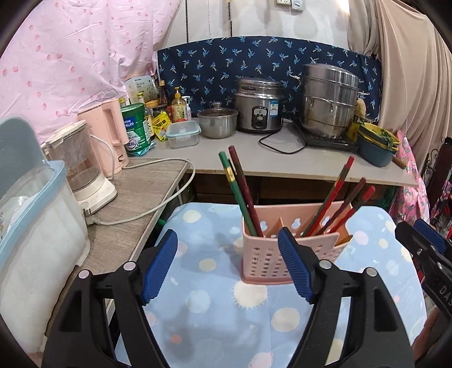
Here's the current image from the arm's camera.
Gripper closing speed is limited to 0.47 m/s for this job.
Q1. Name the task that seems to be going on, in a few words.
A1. Handling utensils in a kitchen

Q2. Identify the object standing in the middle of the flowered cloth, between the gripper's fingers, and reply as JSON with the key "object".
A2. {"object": "pink perforated basket"}

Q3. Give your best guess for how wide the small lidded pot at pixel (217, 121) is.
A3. Roughly 18.1 cm.

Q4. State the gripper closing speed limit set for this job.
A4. 0.47 m/s

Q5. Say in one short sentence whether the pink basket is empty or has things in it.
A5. The pink basket has several long-handled items in it.

